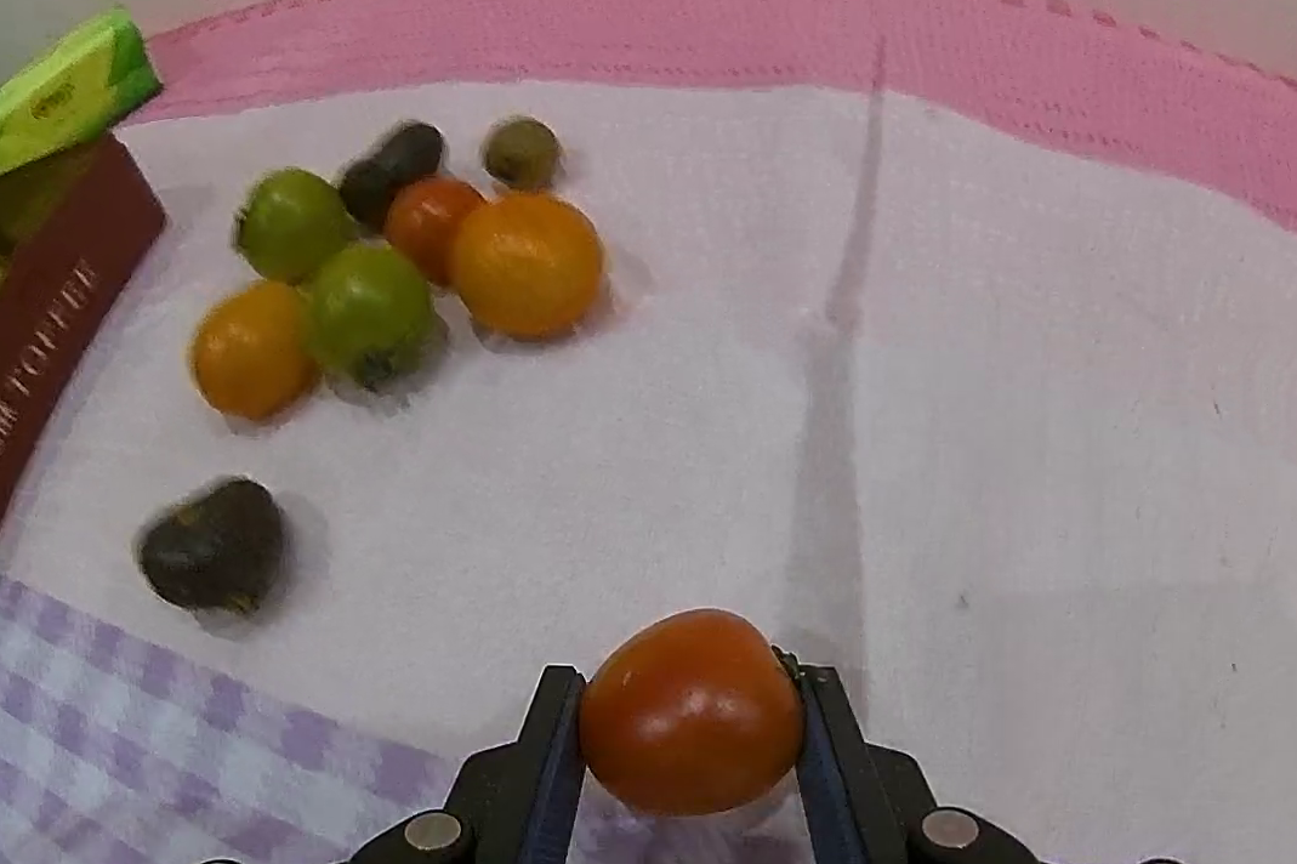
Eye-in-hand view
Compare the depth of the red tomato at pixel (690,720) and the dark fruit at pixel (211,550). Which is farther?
dark fruit

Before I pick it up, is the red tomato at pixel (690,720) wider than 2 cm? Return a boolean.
true

